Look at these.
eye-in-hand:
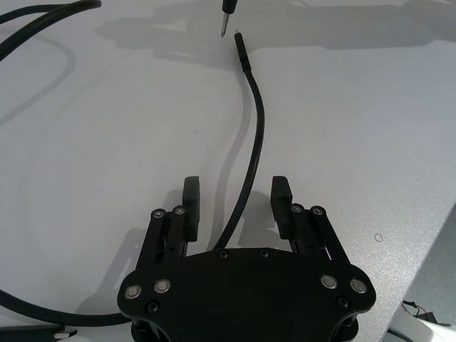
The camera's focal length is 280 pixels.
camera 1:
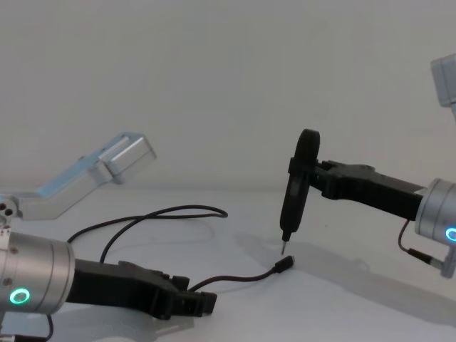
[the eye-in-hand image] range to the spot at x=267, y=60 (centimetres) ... 24.8
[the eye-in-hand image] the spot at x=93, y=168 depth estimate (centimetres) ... 19.5
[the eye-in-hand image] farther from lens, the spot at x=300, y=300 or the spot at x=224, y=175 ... spot at x=224, y=175
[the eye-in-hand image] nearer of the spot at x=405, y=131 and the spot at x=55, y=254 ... spot at x=55, y=254
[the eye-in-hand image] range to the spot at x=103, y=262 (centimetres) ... 16.8
